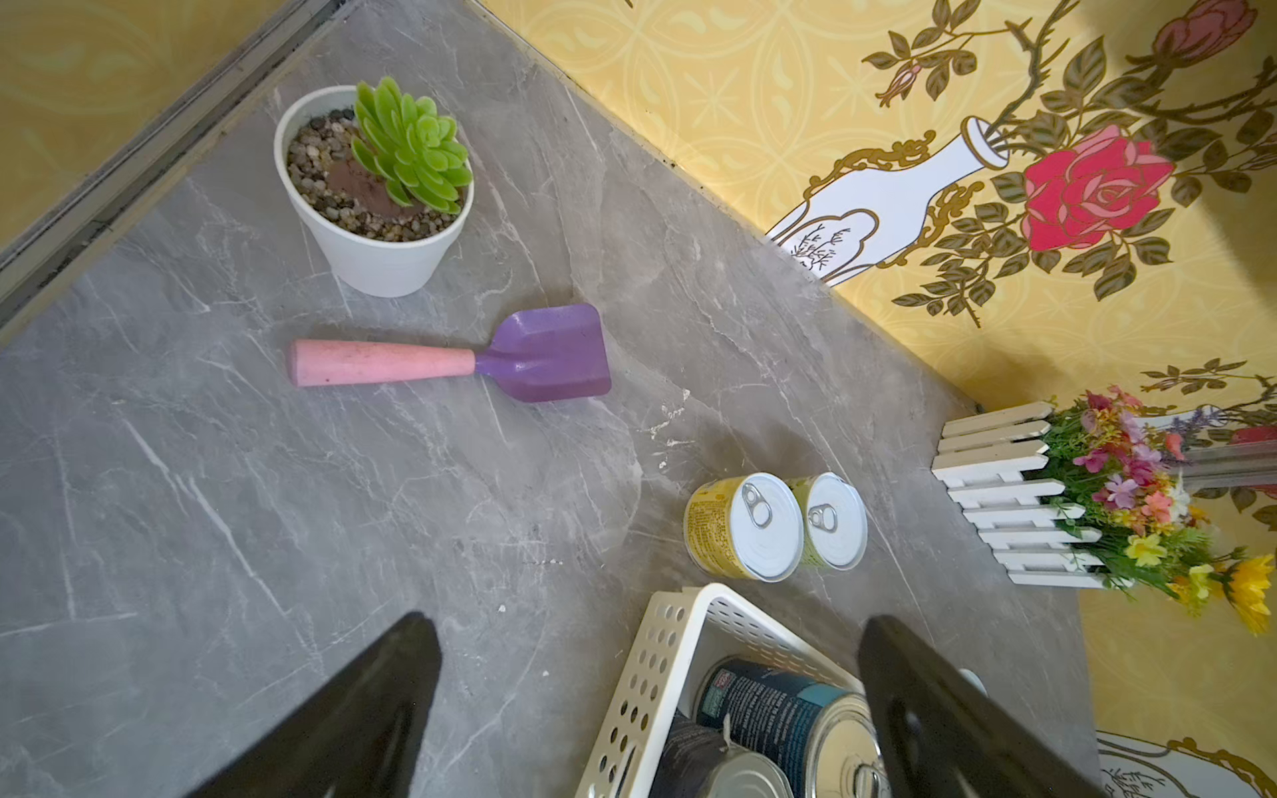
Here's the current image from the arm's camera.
Any idea how far the yellow can at (742, 517) is from the potted succulent at (370, 153)?
A) 633 mm
B) 443 mm
C) 906 mm
D) 309 mm
D
how wide the yellow can at (742, 517) is?
A) 179 mm
B) 94 mm
B
the purple scoop, width
A) 21 mm
B) 66 mm
C) 37 mm
D) 12 mm
B
What is the direct line distance between the basket at (685, 619) and the pink handle at (321, 361)?
A) 254 mm
B) 361 mm
C) 179 mm
A
Tell me the actual length of the purple scoop.
A) 98 mm
B) 56 mm
A
